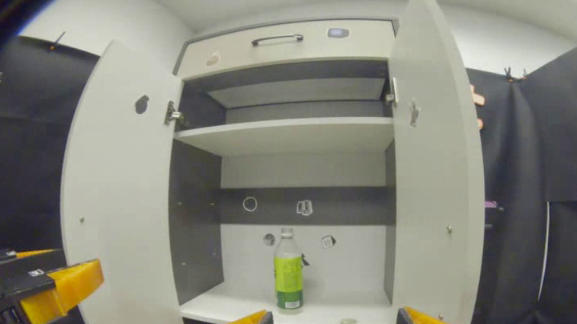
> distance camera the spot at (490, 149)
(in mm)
773mm
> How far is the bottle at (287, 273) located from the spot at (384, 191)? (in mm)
344mm
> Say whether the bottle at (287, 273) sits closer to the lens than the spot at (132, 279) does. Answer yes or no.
no
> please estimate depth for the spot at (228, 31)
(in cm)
57.2cm
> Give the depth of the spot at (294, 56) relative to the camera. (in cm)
50.7cm
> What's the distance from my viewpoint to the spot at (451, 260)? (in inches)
6.6in
